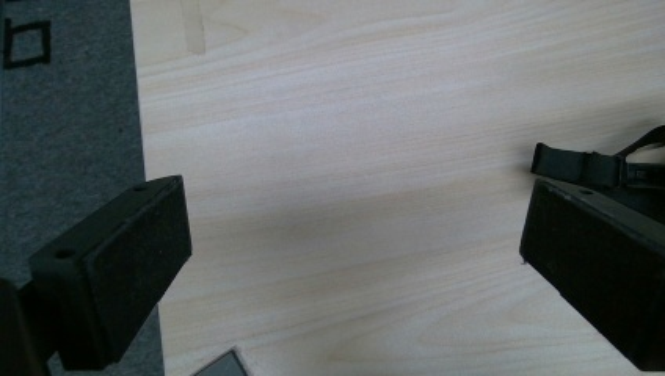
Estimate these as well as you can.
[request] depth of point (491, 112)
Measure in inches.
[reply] about 6.9 in
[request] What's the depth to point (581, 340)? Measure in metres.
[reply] about 0.155 m
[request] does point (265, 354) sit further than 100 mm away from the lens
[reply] yes
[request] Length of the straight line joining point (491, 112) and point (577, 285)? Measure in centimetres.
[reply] about 12.0 cm
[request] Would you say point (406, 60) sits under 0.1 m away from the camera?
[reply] no
